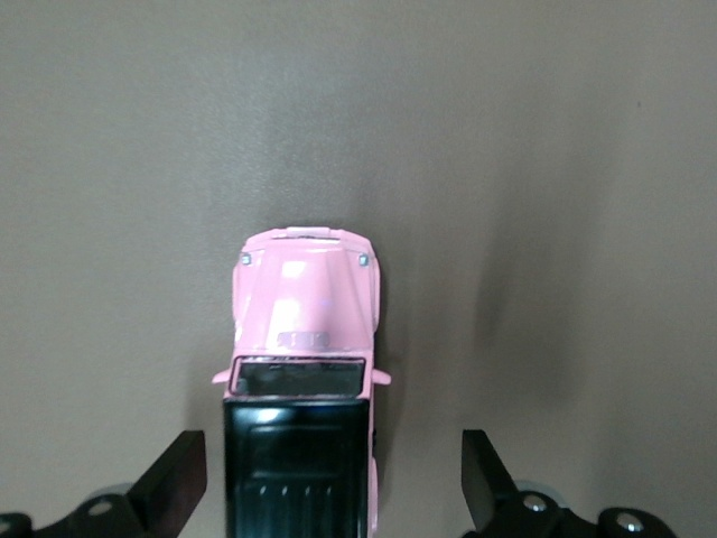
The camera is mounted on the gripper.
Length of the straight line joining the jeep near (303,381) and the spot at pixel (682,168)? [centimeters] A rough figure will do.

Estimated: 17 cm.

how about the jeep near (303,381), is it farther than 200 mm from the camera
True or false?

false

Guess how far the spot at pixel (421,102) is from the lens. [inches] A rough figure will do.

Around 7 in.

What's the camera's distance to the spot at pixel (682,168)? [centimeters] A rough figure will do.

I'd estimate 18 cm.

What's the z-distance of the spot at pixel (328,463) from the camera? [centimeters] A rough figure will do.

It's 13 cm away.

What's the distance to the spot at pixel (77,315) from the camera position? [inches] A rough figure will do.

Roughly 7 in from the viewpoint.

